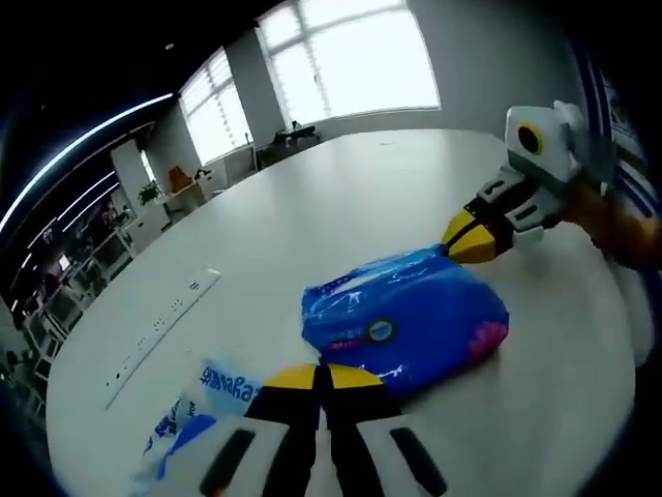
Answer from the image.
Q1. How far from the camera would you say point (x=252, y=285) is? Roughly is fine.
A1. ~11 inches.

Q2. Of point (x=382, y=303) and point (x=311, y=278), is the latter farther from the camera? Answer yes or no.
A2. Yes.

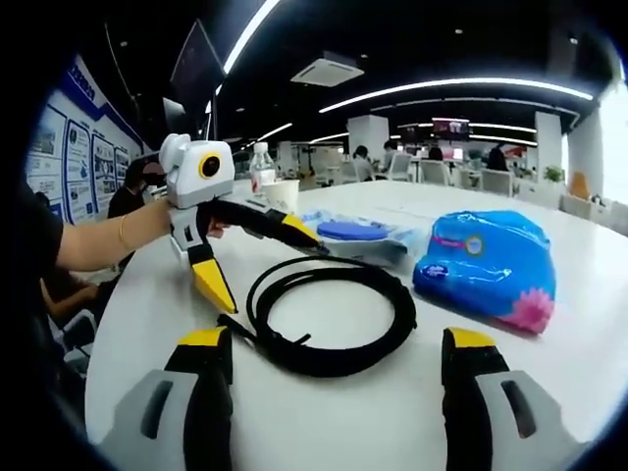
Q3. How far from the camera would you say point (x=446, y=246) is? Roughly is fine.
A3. ~6 inches.

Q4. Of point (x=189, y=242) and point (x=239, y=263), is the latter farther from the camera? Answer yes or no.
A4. Yes.

